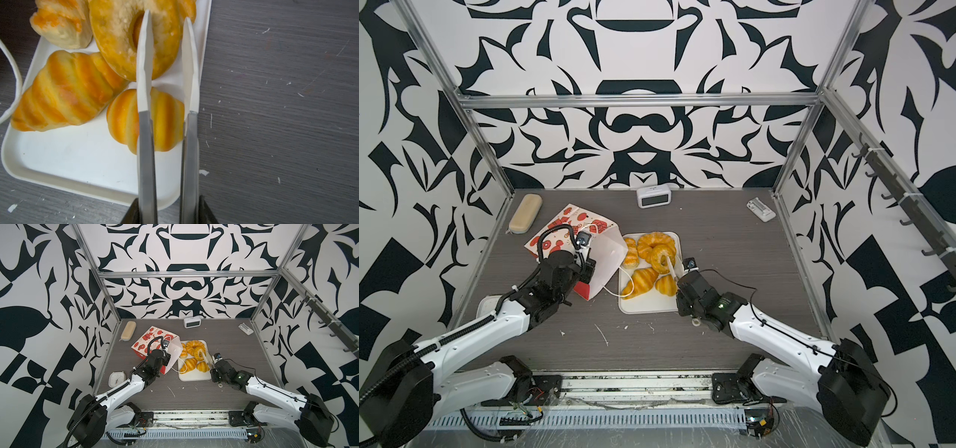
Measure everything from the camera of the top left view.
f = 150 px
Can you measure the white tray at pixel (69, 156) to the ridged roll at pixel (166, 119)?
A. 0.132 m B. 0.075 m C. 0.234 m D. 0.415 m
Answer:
A
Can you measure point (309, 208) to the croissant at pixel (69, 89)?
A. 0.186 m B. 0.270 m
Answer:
B
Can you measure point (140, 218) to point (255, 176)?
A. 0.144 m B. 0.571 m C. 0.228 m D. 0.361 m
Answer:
A
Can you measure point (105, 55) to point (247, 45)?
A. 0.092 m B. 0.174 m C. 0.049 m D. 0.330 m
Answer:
B
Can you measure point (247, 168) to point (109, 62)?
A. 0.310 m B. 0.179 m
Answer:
B
